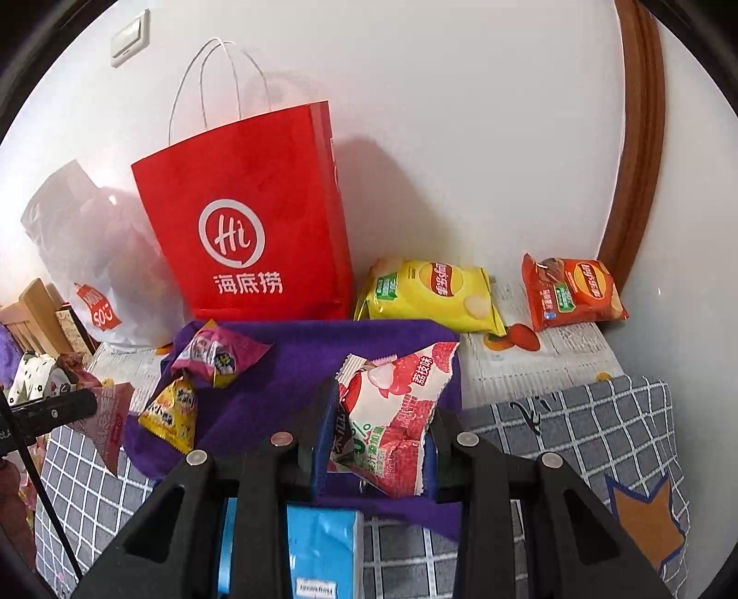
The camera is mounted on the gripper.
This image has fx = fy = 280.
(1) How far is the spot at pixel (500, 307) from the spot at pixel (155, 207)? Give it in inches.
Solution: 18.8
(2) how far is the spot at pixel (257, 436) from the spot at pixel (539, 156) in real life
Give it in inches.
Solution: 19.9
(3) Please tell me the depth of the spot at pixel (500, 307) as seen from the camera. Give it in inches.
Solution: 15.4
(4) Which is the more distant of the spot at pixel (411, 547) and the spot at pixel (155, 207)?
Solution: spot at pixel (155, 207)
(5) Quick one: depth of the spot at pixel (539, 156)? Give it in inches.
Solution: 12.3
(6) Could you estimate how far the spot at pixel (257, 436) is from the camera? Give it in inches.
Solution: 10.0
